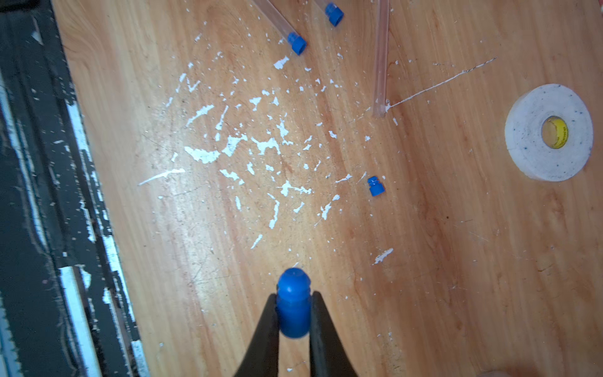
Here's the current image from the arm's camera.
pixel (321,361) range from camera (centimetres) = 6.1
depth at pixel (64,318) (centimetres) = 22.7
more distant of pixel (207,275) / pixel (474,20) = pixel (474,20)
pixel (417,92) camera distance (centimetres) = 27.4
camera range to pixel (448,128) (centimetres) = 27.9
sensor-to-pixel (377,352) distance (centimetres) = 26.3
